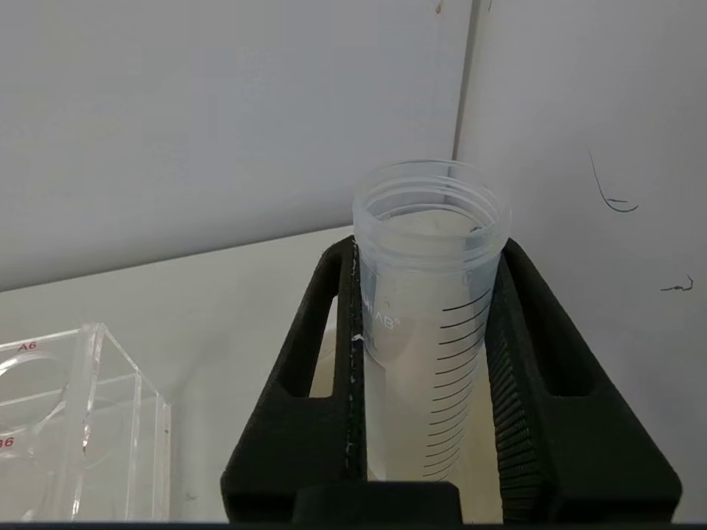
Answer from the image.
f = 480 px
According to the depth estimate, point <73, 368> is 17.2 cm from the camera.
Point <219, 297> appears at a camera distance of 28.2 cm.
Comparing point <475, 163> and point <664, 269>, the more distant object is point <475, 163>.
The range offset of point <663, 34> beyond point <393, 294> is 3.1 cm.
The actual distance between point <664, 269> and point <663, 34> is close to 7.5 cm.
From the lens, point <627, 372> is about 19.0 cm away.
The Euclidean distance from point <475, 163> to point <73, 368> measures 23.5 cm.
